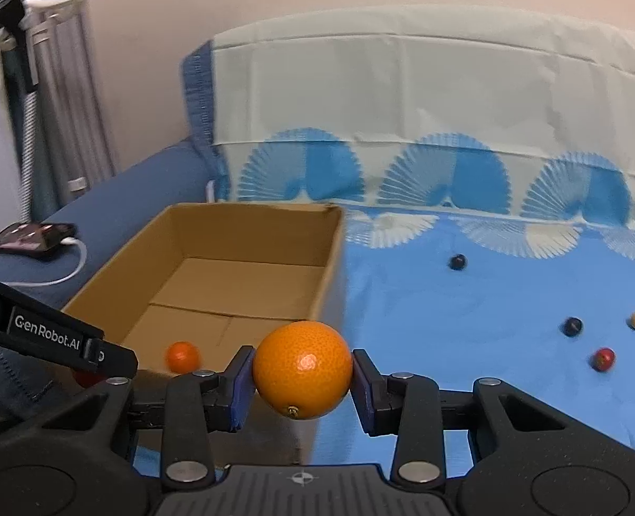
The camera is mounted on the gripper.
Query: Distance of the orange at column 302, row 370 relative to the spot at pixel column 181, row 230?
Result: 555 mm.
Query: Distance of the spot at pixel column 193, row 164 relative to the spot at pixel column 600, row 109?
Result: 856 mm.
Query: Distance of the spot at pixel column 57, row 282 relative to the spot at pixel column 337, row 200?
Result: 555 mm.
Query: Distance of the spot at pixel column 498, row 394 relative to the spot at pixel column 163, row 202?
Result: 662 mm.
